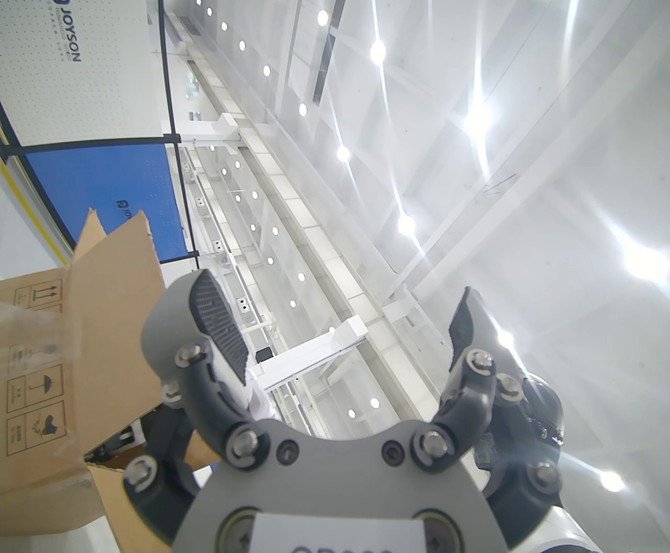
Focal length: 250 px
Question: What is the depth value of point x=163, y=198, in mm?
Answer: 2255 mm.

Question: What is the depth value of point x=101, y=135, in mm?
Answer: 1758 mm.

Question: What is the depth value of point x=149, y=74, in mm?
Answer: 1627 mm.

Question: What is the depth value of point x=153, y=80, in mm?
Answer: 1668 mm.

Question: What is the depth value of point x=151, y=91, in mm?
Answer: 1710 mm.

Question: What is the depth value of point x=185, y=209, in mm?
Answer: 2490 mm.

